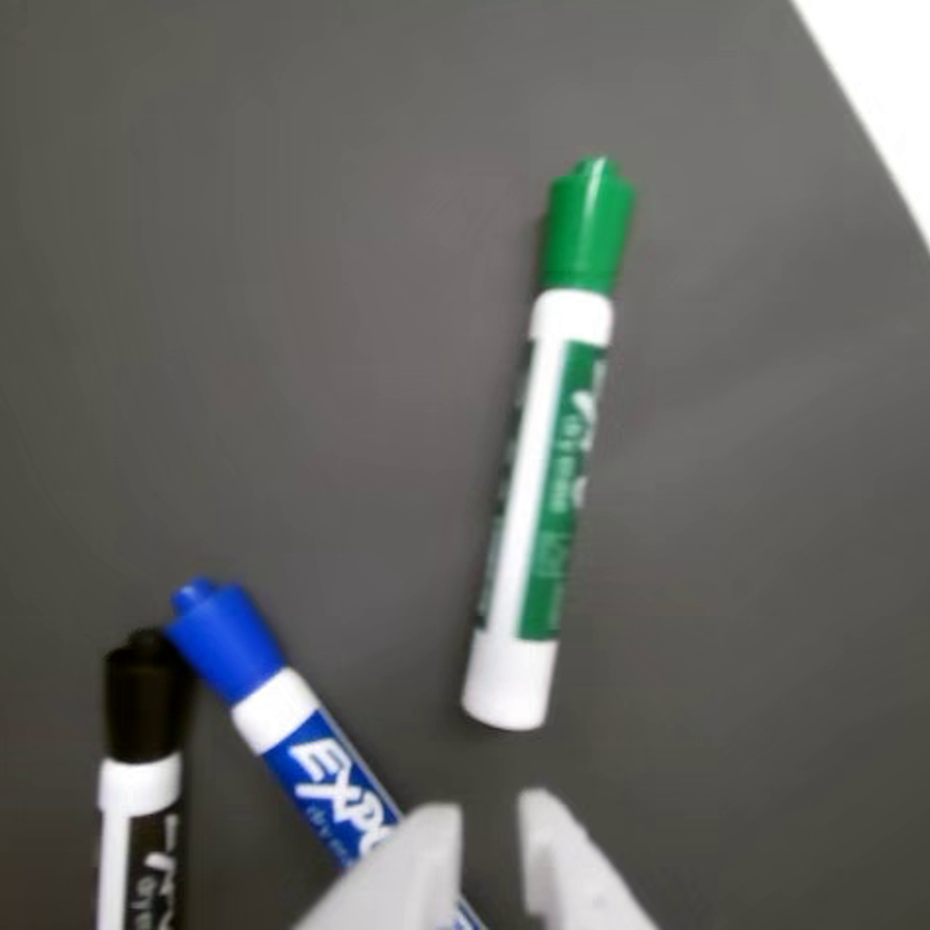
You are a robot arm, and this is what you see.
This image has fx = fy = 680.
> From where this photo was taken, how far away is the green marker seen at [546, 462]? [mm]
155 mm
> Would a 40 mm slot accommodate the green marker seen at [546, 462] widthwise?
yes
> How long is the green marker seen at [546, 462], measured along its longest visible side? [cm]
13.2 cm
